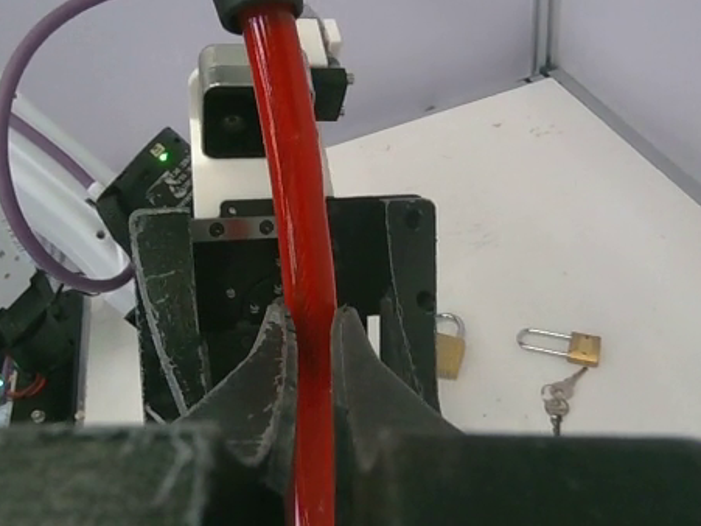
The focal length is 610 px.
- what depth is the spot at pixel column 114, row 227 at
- 309mm.
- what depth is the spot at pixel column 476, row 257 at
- 680mm.
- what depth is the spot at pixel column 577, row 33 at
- 849mm.
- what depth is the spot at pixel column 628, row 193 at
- 707mm.
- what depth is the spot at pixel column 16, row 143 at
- 339mm.
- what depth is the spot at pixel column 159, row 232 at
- 209mm.
